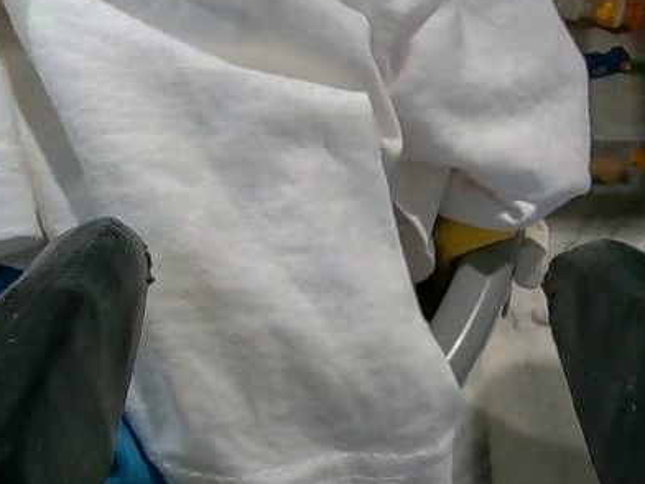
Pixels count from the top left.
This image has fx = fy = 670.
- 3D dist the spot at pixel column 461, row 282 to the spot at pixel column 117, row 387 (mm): 143
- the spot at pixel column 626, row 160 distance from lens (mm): 997
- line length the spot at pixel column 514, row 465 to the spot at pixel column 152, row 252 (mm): 742
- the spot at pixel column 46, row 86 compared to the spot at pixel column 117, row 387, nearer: spot at pixel column 117, row 387
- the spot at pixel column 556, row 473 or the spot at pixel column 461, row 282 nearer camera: spot at pixel column 461, row 282
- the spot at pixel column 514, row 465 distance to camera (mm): 776
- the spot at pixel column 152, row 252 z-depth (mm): 128
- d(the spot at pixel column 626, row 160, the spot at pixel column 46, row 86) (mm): 1006
